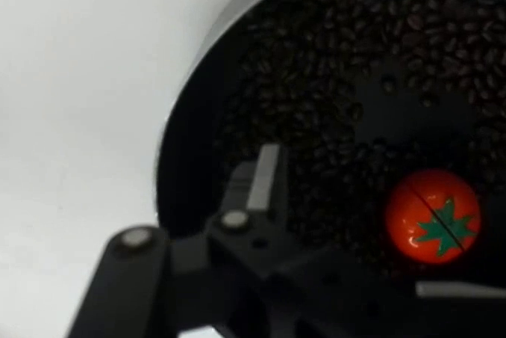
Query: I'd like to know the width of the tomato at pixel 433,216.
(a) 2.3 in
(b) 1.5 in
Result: a
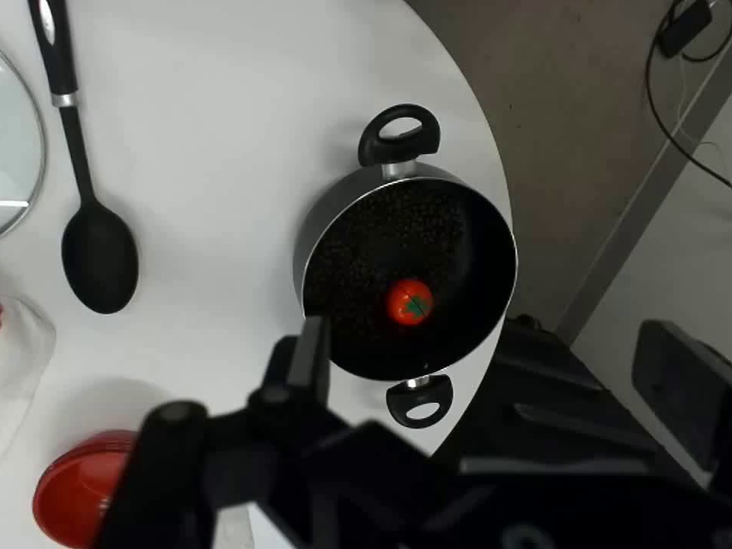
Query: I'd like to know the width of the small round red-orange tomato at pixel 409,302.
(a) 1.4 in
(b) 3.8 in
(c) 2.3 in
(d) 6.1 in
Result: c
